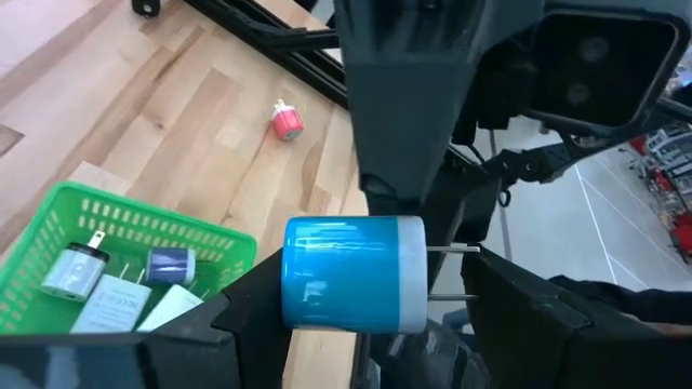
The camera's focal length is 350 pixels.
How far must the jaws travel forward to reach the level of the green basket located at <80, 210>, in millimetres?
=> Approx. 147 mm.
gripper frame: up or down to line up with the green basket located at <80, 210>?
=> Move down.
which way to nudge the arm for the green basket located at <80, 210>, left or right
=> Should be left.
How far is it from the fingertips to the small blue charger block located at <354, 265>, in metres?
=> approx 0.032 m
